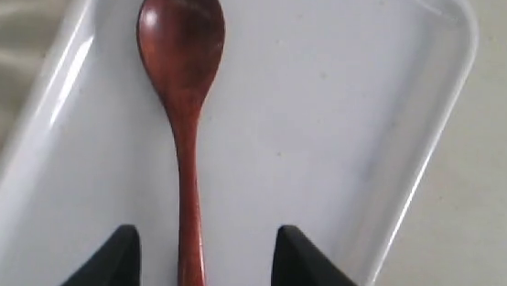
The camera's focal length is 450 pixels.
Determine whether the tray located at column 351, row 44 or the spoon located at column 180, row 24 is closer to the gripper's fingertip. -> spoon
